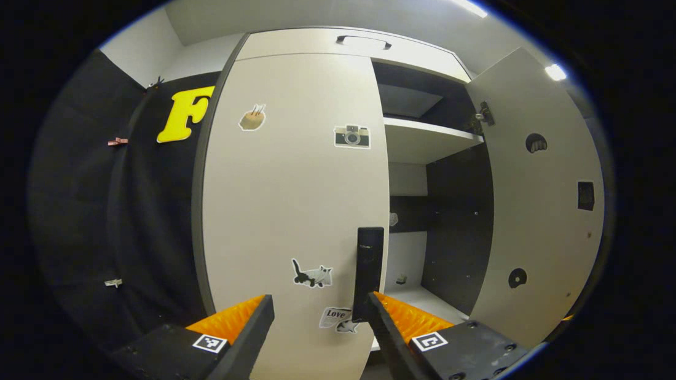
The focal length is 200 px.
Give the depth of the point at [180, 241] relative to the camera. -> I'd say 21.5 in.
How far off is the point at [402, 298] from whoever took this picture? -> Close to 18.8 in.
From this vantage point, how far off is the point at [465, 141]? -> Its depth is about 13.4 in.
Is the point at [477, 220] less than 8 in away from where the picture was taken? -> no
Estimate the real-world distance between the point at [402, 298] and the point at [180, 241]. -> They're about 31.8 in apart.
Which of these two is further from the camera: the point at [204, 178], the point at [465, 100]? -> That would be the point at [465, 100].
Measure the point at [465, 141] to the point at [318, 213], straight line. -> ~13.5 in
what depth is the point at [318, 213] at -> Its depth is about 9.9 in.
